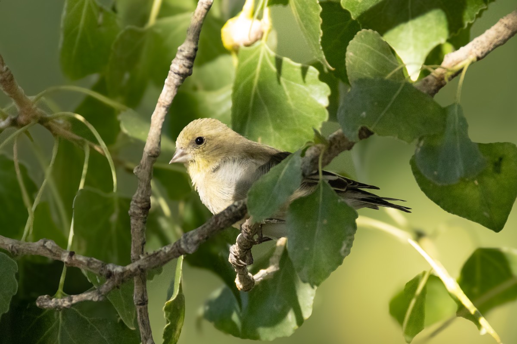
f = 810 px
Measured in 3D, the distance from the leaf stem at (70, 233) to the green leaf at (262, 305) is 0.089 meters.
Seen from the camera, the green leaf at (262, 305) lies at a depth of 0.356 meters.
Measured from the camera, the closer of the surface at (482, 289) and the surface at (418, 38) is the surface at (418, 38).
